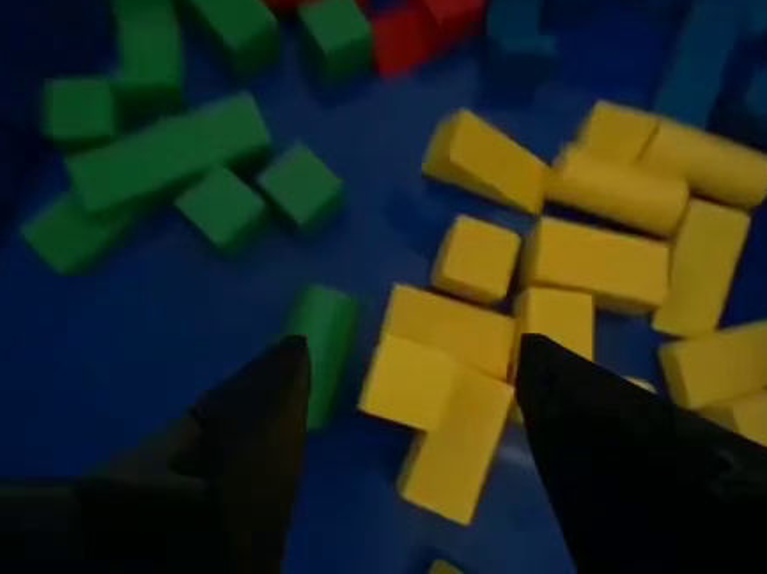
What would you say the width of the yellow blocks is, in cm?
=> 3.0 centimeters.
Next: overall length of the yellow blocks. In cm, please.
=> 6.2 centimeters.
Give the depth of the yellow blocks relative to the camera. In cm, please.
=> 26.1 centimeters.
